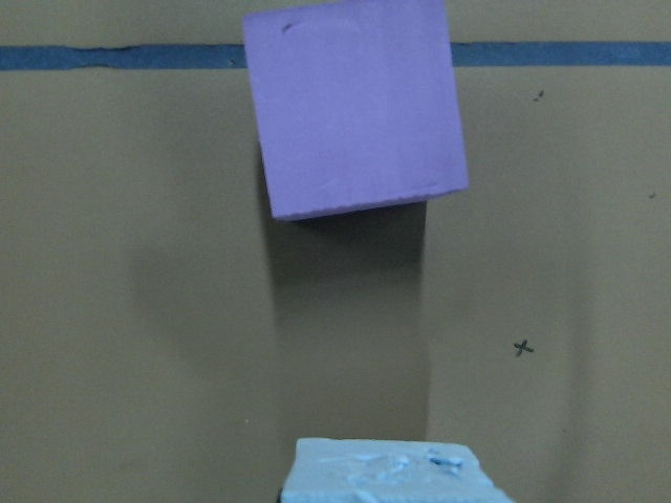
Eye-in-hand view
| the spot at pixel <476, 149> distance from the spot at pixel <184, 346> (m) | 0.149 |
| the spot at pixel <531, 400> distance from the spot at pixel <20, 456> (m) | 0.219 |
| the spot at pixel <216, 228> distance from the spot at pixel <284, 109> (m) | 0.077 |
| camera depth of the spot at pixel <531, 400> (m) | 0.209 |
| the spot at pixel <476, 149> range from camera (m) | 0.204 |
